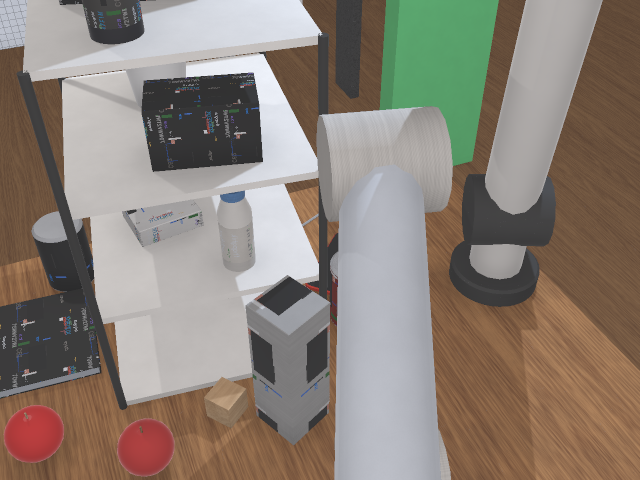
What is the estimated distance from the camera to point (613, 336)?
2.071m

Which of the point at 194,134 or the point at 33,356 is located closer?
the point at 194,134

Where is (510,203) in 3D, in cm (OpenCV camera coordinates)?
(26.4, -5.1, 97.6)

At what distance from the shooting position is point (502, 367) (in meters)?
0.990

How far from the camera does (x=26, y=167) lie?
274.4 centimetres

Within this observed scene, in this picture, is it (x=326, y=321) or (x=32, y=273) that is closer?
(x=326, y=321)

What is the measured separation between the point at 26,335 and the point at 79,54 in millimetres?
520

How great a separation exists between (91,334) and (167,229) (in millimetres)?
215

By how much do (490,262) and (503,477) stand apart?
0.327 m

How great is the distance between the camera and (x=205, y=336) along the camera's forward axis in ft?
3.357

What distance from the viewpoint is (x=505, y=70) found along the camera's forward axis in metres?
3.353

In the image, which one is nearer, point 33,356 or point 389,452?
point 389,452

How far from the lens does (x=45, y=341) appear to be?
3.313 ft

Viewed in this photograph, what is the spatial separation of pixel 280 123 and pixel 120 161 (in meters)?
0.197

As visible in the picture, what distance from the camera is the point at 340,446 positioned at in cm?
45.2

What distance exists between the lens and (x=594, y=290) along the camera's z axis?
2.218 metres

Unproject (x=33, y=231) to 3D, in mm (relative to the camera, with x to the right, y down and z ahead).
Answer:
(-427, -13, 1050)
